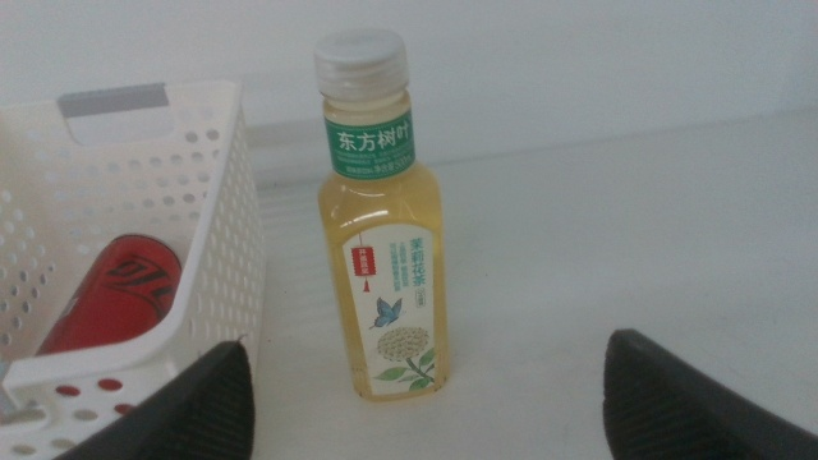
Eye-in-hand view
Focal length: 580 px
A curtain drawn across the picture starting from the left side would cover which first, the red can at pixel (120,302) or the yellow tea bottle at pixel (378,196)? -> the red can
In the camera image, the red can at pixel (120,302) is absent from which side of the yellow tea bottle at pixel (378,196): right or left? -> right
